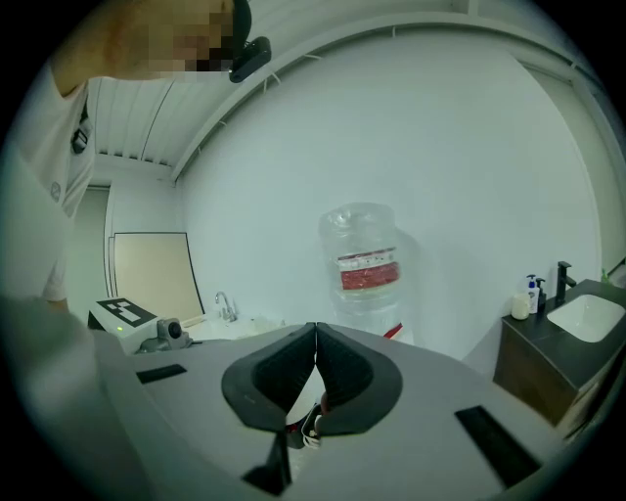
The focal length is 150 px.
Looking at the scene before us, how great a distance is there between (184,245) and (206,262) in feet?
1.904

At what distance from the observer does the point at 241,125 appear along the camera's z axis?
1015 millimetres

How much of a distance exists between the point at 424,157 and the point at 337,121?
19.08 inches

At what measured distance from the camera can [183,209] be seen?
1.586 meters

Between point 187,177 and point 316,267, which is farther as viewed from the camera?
point 187,177

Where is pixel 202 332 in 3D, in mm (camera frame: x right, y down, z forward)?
(-843, 629, 878)

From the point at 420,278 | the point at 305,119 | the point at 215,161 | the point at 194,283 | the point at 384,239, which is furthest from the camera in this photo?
the point at 194,283

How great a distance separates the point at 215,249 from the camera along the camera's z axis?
1.172 meters

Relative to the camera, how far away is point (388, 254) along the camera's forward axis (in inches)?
15.74

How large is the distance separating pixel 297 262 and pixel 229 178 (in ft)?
3.107

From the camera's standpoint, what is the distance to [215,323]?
1009 millimetres

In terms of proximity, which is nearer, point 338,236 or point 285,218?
point 338,236

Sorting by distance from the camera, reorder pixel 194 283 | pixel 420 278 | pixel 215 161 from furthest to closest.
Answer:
pixel 194 283, pixel 215 161, pixel 420 278

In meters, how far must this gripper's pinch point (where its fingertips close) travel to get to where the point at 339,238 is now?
0.340

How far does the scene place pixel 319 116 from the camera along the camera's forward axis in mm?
696

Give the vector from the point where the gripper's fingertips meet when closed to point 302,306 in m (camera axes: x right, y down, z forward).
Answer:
(-0.057, 0.264, 0.676)

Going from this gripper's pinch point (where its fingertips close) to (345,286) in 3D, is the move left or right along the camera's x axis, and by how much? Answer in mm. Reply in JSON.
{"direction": "right", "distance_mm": 98}

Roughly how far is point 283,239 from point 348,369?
0.791 metres

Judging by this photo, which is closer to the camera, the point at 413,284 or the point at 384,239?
the point at 384,239

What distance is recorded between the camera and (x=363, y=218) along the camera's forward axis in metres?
0.407

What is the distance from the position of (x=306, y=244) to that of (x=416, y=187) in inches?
22.48

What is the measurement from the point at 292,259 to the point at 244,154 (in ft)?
3.063

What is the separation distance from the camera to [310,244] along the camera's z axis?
74.8 centimetres

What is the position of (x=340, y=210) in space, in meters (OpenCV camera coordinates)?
(0.079, -0.114, 0.428)

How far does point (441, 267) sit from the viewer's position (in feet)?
1.583

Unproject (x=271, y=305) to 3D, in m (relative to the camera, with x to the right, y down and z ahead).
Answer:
(-0.273, 0.360, 0.889)

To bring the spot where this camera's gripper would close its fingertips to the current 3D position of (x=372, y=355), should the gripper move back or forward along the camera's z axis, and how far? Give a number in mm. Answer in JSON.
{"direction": "back", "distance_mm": 43}
